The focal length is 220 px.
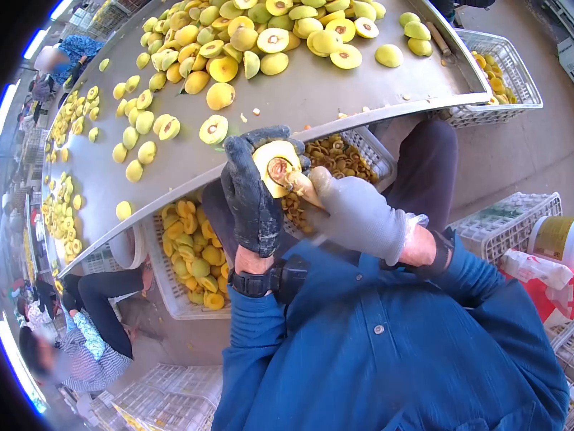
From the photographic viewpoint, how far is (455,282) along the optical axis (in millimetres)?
205

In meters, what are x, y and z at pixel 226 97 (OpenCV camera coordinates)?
(-0.143, -0.262, 0.434)

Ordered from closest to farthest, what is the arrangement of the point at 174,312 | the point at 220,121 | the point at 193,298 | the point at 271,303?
the point at 271,303 < the point at 220,121 < the point at 174,312 < the point at 193,298

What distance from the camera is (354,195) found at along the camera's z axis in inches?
8.30

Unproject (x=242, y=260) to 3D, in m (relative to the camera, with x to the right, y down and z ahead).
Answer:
(-0.054, 0.053, 0.257)

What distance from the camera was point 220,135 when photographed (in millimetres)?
425

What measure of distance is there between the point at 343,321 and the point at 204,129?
17.68 inches

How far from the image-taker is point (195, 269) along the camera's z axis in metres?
0.672

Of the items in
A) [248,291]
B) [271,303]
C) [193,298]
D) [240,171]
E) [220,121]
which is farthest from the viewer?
[193,298]

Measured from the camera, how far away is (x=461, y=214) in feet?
2.366

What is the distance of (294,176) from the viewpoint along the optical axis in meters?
0.231

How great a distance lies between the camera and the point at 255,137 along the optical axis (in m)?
0.228

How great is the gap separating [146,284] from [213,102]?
971 millimetres

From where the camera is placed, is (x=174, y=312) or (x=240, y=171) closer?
(x=240, y=171)

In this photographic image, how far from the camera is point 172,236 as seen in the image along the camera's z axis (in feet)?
2.151

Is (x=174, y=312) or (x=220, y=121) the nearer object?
(x=220, y=121)

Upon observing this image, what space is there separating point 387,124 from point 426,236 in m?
0.389

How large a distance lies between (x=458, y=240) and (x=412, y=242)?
0.081 metres

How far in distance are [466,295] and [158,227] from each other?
3.020 ft

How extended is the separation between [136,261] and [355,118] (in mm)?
901

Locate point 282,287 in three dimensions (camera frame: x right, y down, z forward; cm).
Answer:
(-0.7, 9.5, 28.2)

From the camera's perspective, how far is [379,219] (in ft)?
0.689
